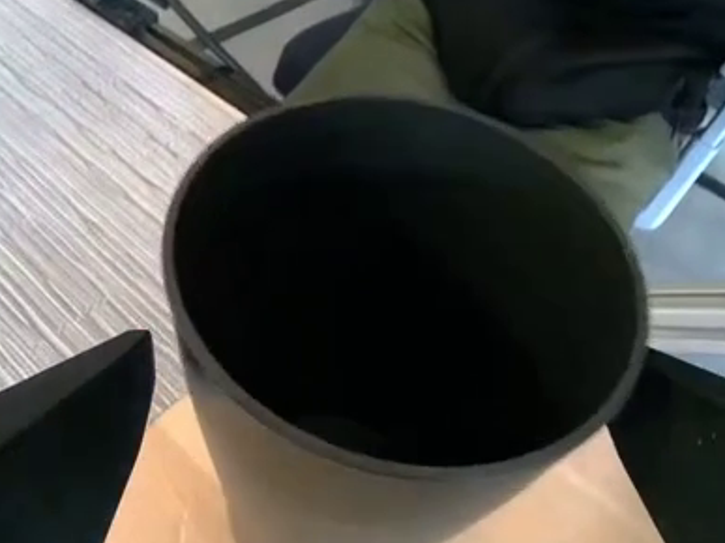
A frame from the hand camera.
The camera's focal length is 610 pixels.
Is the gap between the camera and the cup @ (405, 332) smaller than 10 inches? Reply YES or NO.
YES
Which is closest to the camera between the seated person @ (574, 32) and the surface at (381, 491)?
The surface at (381, 491), I think.
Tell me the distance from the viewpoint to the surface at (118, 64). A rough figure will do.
Roughly 13 inches.
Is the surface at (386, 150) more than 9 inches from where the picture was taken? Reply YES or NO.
NO
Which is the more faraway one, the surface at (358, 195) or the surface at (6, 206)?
It would be the surface at (6, 206).
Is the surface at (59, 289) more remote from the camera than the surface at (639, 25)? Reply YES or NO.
NO
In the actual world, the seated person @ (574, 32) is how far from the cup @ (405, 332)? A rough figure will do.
Looks like 23 inches.
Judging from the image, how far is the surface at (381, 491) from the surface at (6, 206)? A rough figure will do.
Best guess: 10 inches.
